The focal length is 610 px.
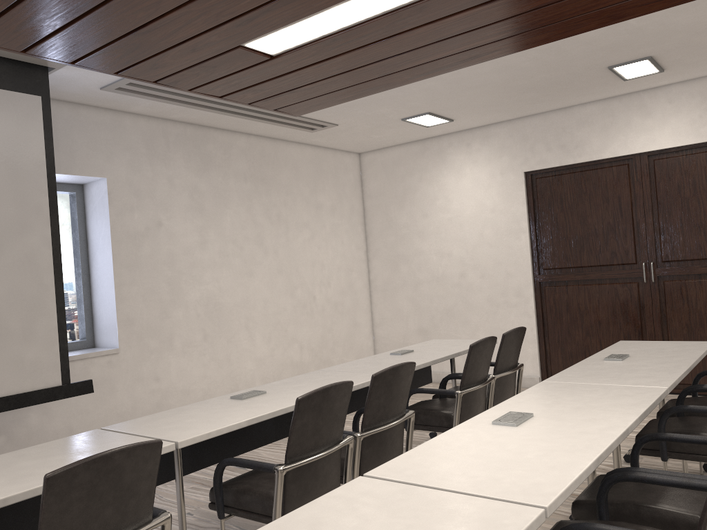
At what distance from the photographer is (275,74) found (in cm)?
320

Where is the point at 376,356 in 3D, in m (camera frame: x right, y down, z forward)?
(0.17, 0.66, 4.42)

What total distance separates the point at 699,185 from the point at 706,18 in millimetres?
1965

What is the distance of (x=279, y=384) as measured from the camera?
3582 millimetres

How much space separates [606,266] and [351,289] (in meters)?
2.97

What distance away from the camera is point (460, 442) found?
2.14 meters

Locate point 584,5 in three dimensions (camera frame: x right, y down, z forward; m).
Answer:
(0.99, -1.11, 2.62)

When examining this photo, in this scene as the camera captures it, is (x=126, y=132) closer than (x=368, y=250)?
Yes

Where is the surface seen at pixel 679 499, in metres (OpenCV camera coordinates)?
(1.17, 0.84, 2.20)

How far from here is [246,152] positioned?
6373 millimetres

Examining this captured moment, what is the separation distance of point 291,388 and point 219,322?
2717mm

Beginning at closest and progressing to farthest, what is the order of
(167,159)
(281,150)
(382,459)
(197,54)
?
(197,54)
(382,459)
(167,159)
(281,150)

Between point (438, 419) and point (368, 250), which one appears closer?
point (438, 419)

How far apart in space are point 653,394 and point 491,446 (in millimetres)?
993

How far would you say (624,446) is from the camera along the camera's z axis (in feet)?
14.5

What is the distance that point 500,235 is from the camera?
681cm

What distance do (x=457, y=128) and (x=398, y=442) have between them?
181 inches

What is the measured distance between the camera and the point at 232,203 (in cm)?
617

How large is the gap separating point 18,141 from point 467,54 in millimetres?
2862

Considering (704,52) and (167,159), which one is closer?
(704,52)

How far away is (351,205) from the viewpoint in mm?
7733

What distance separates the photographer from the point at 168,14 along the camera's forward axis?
240 centimetres

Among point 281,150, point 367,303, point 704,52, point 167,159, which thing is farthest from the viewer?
point 367,303
